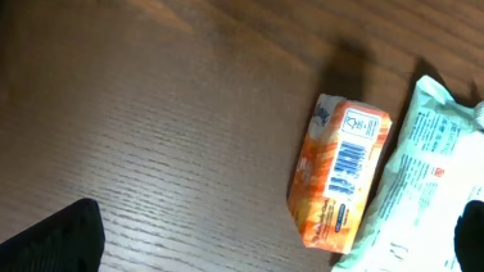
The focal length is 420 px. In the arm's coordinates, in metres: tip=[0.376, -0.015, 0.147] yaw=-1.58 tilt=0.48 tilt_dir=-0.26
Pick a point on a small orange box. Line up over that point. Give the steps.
Small orange box: at (348, 127)
Spot straight below the gripper: (241, 133)
Error right in the image ≈ 0.050 m
Error up in the image ≈ 0.010 m
Image right, in the arm's axes = (cos(yaw), sin(yaw)) = (cos(-1.58), sin(-1.58)) = (-0.009, -1.000)
Image up, in the arm's axes = (-sin(yaw), cos(yaw)) = (1.000, -0.009)
Move = error right * image right + error up * image up = 0.050 * (-0.009, -1.000) + 0.010 * (1.000, -0.009) = (0.010, -0.050) m
New position = tip + move = (0.376, -0.015) + (0.010, -0.050) = (0.386, -0.065) m
Length of the move = sqrt(0.010^2 + (-0.050)^2) = 0.051 m
Lined up to begin with (within 0.02 m)? 0.051 >= 0.02, so no
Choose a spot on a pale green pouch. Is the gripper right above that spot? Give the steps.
Pale green pouch: at (460, 162)
Spot straight below the gripper: (241, 133)
Error right in the image ≈ 0.121 m
Error up in the image ≈ -0.012 m
Image right, in the arm's axes = (cos(yaw), sin(yaw)) = (cos(-1.58), sin(-1.58)) = (-0.009, -1.000)
Image up, in the arm's axes = (-sin(yaw), cos(yaw)) = (1.000, -0.009)
Move = error right * image right + error up * image up = 0.121 * (-0.009, -1.000) + (-0.012) * (1.000, -0.009) = (-0.013, -0.121) m
New position = tip + move = (0.376, -0.015) + (-0.013, -0.121) = (0.363, -0.136) m
Length of the move = sqrt((-0.013)^2 + (-0.121)^2) = 0.122 m
Lined up (within 0.02 m)? 0.122 >= 0.02, so no
